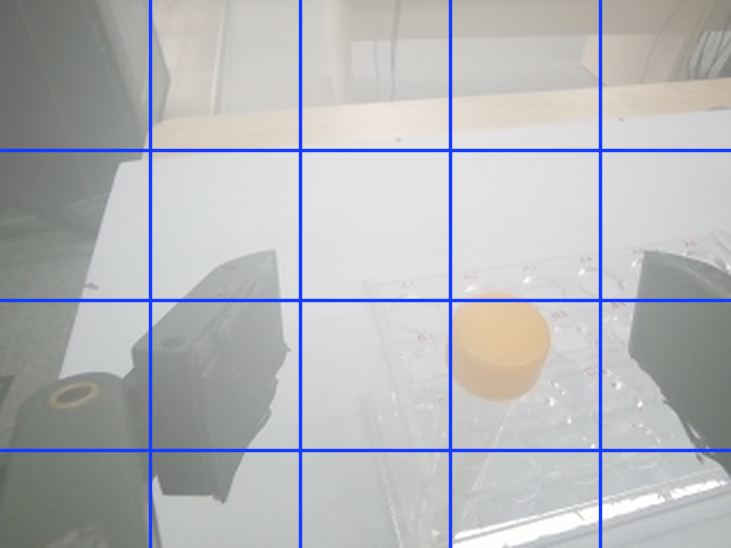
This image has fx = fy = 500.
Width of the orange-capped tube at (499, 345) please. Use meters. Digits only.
0.020
